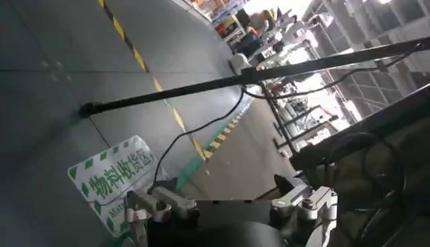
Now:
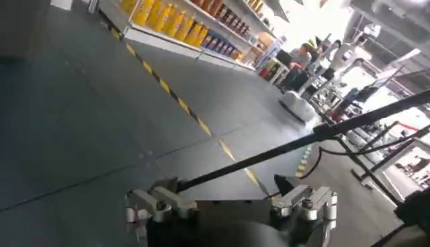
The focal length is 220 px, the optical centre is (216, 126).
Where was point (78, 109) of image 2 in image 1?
out of view
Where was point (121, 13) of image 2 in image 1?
out of view
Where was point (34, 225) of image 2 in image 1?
out of view
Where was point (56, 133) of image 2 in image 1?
out of view
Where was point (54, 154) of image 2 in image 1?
out of view
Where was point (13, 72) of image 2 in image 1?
out of view
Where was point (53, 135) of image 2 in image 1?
out of view
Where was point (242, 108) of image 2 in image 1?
[187, 54]
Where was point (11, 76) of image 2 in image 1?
out of view
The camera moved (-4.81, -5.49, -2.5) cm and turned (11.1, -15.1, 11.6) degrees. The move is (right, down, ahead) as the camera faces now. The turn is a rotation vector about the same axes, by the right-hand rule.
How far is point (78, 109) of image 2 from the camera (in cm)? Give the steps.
Match in image 1: out of view, so can't triangulate
Depth ≈ 64.3 cm
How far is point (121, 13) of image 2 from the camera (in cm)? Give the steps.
Match in image 1: out of view, so can't triangulate
Depth ≈ 126.4 cm
